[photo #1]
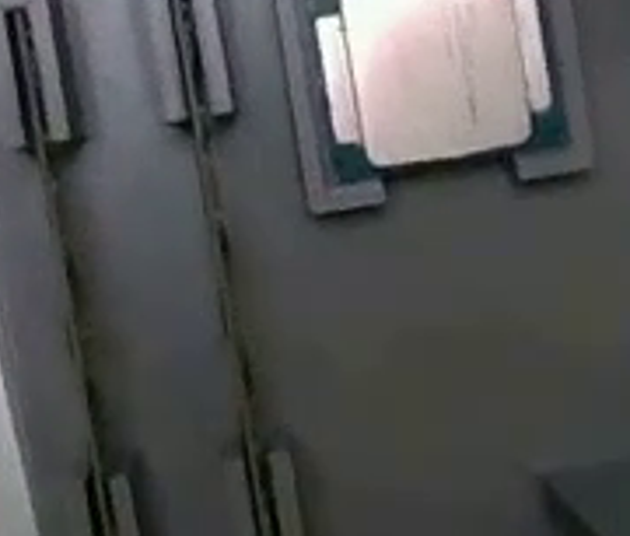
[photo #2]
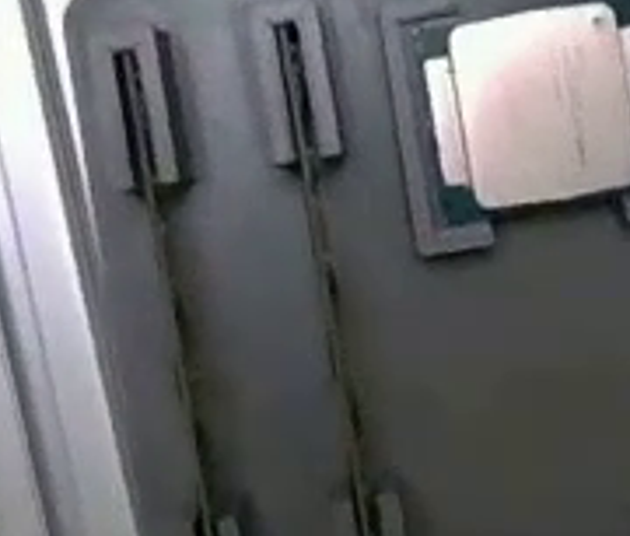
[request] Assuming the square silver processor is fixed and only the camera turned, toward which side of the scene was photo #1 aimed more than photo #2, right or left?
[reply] right
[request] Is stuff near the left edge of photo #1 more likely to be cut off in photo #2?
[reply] no
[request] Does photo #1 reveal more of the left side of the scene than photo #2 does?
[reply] no
